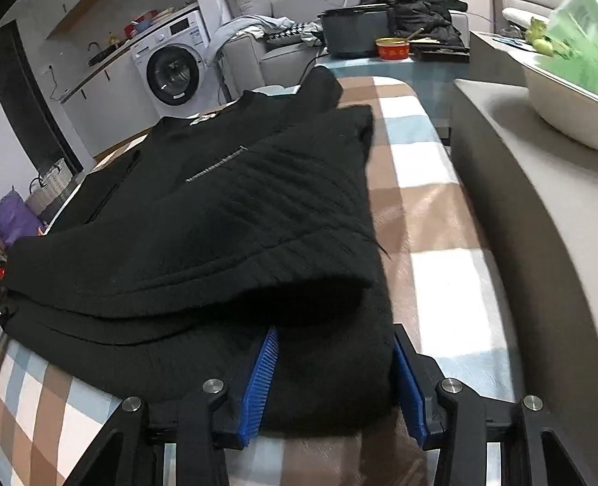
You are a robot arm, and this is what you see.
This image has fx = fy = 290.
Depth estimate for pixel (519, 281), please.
About 12.3 centimeters

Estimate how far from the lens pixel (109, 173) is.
About 41.1 centimeters

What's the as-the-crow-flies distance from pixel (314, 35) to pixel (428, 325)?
About 173.2 centimeters

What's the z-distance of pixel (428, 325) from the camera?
About 13.4 centimeters

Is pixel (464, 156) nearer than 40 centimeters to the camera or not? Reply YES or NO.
YES

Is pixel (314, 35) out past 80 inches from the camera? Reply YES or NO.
NO

